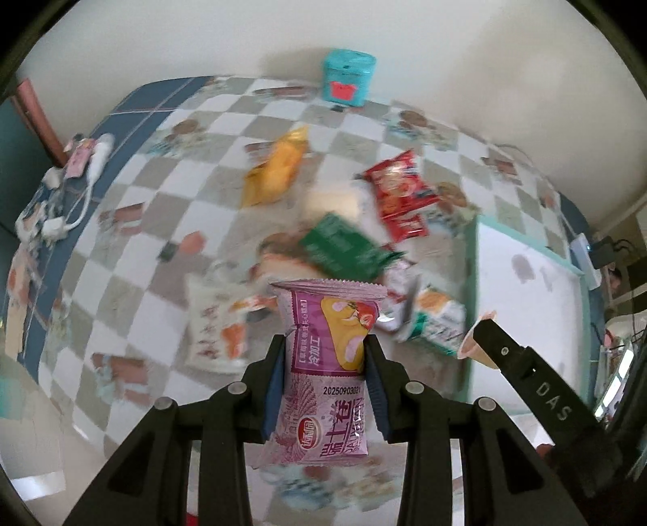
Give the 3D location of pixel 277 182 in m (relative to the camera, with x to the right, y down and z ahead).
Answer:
(-0.045, -0.095, 0.232)

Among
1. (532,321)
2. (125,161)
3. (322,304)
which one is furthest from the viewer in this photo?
(125,161)

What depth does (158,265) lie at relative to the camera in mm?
234

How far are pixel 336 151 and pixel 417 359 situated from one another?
277mm

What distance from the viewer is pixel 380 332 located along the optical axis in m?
0.232

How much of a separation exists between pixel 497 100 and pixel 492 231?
28.4 centimetres

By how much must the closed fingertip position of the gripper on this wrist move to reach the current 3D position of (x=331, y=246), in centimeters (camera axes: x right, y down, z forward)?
(0.8, -6.1, 7.5)

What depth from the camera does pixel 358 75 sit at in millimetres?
282

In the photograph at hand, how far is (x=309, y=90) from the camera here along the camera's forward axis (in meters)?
0.363

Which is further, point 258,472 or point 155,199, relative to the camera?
point 155,199

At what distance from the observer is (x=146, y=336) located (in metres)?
0.208

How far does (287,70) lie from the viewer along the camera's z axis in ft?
1.187

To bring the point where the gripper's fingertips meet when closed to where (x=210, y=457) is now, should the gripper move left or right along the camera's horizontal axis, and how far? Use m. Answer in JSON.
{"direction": "left", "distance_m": 0.028}

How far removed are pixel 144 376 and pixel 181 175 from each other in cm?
25.5

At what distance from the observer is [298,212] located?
0.268m

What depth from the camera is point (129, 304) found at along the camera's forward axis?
216 millimetres

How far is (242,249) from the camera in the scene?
24.9 centimetres

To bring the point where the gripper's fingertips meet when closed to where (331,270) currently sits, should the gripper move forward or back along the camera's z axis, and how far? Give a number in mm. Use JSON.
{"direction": "forward", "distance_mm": 71}

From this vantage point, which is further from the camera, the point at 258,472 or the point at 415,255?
the point at 415,255

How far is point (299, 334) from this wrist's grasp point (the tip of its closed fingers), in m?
0.031

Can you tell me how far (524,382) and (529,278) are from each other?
305 mm

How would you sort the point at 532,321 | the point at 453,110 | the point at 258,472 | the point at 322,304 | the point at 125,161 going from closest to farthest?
the point at 322,304 < the point at 258,472 < the point at 532,321 < the point at 125,161 < the point at 453,110

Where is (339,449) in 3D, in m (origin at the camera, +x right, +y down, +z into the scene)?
(0.007, 0.075, 0.089)

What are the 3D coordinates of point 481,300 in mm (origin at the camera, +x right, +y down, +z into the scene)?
(188, 27, 250)

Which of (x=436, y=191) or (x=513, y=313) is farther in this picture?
(x=436, y=191)

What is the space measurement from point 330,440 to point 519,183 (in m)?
0.511

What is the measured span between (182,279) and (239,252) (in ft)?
0.226
